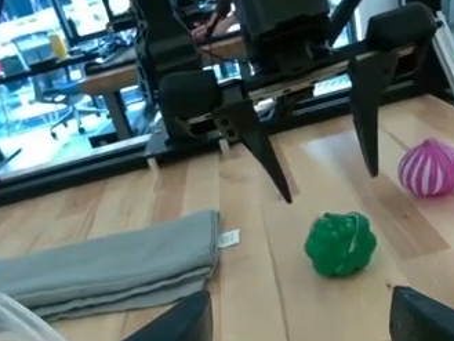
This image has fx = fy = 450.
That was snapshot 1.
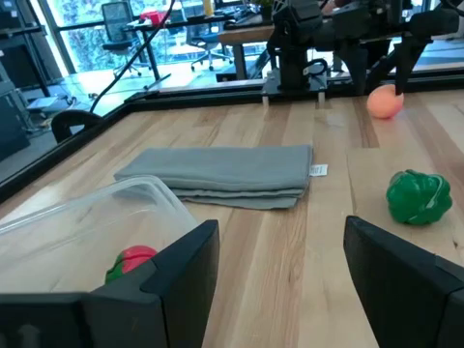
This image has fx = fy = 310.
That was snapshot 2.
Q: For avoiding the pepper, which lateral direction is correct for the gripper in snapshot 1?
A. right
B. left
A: B.
